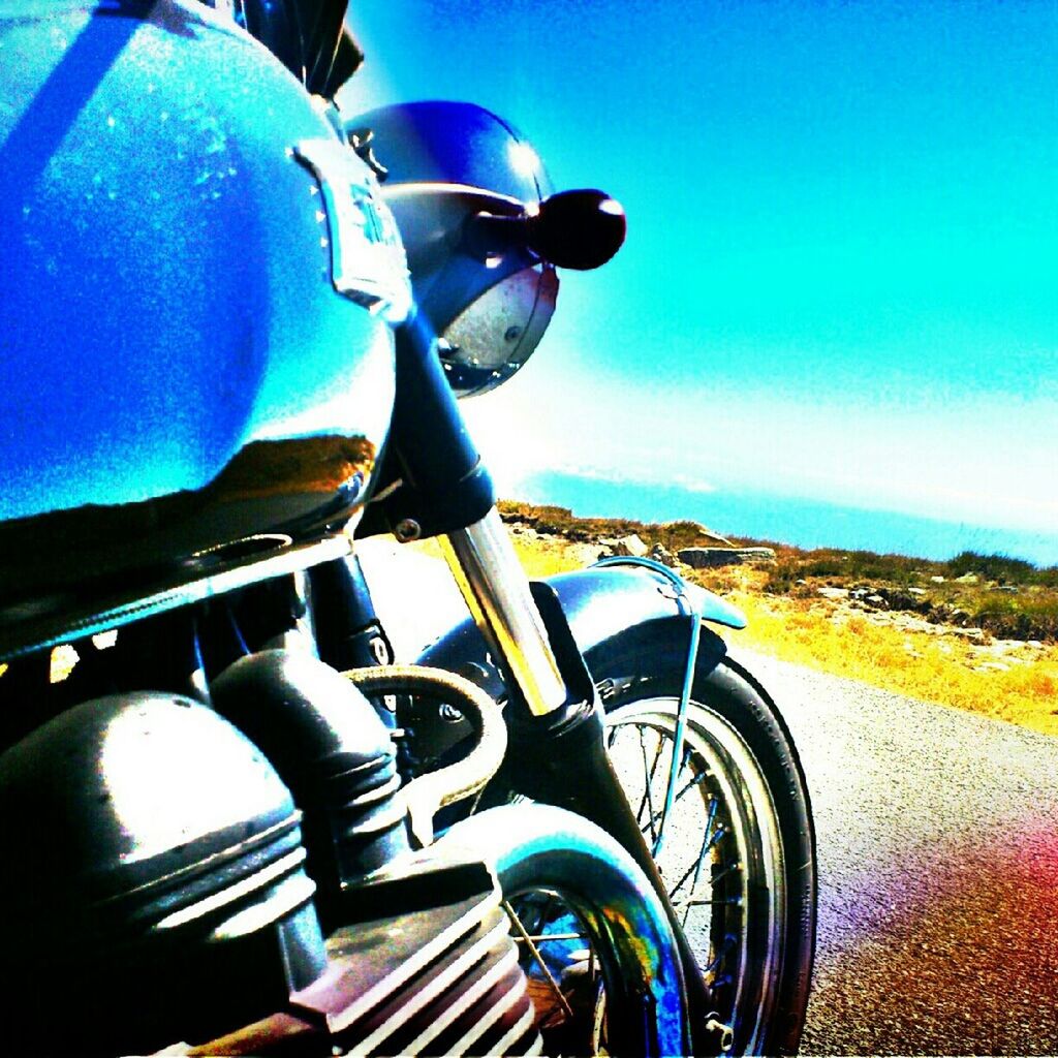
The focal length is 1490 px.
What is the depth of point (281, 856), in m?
0.831
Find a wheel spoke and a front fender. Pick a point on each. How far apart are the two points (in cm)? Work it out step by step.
Wheel spoke: at (538, 959), depth ~ 121.1 cm
Front fender: at (590, 616), depth ~ 133.5 cm
Difference in the image plane ~ 27.5 cm
Depth difference = 133.5 - 121.1 = 12.4 cm
Straight-line distance = sqrt(difference in the image plane**2 + depth difference**2) = sqrt(27.5**2 + 12.4**2) = 30.2 cm
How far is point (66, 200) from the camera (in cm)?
78.7
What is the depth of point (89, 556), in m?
0.794
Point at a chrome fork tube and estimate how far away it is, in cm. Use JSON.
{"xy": [504, 609], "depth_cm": 117.1}
